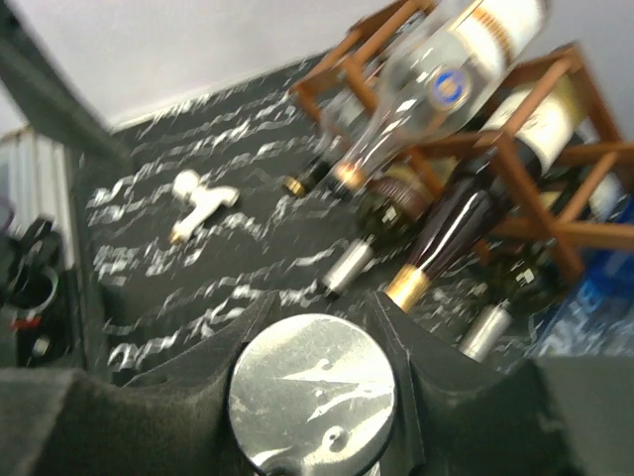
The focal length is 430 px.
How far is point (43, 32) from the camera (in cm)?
60.1
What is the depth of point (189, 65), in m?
0.727
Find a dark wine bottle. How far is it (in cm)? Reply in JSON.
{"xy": [473, 207], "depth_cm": 39.1}
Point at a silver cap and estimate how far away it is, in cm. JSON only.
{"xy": [312, 384], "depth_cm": 8.2}
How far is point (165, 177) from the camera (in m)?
0.652
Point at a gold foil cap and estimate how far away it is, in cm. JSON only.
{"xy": [408, 287], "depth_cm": 37.8}
